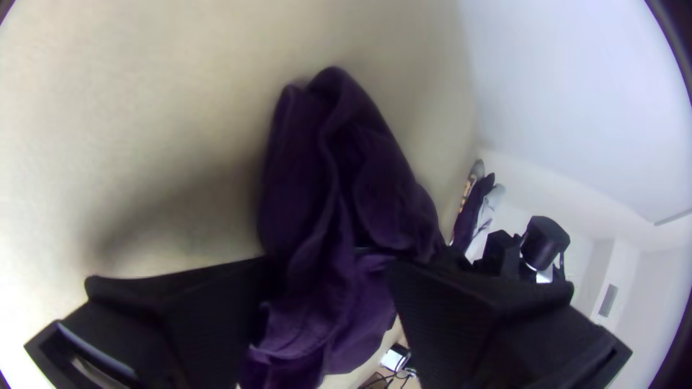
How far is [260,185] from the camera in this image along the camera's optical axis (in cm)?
9.8

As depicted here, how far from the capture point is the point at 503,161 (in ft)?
3.34

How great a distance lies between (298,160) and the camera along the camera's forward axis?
90 mm

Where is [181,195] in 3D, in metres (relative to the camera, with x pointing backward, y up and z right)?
(-0.073, 0.001, -0.050)

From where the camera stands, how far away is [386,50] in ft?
0.44

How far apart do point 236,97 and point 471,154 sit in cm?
62.7

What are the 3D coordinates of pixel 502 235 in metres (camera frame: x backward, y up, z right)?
(-0.257, -0.045, 0.219)

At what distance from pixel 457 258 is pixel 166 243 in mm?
342

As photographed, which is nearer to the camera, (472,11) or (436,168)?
(436,168)

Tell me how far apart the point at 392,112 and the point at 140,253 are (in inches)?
6.57

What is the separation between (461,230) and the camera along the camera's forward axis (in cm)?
64.6

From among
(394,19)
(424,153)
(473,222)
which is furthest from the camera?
(473,222)

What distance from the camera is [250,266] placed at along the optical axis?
0.266ft

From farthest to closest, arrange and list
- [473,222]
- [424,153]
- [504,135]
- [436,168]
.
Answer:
[504,135] > [473,222] > [436,168] > [424,153]

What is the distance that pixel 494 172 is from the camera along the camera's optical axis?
1068 mm

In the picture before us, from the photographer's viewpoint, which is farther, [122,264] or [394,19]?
[394,19]

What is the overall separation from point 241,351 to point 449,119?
32.7 centimetres

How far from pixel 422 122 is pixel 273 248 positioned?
189 mm

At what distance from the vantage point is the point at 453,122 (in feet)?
1.02

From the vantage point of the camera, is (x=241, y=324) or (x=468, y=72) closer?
(x=241, y=324)

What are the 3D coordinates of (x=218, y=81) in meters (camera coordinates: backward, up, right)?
(-0.070, 0.039, -0.036)

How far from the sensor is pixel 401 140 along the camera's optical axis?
7.43 inches

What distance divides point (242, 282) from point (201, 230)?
1.03 inches
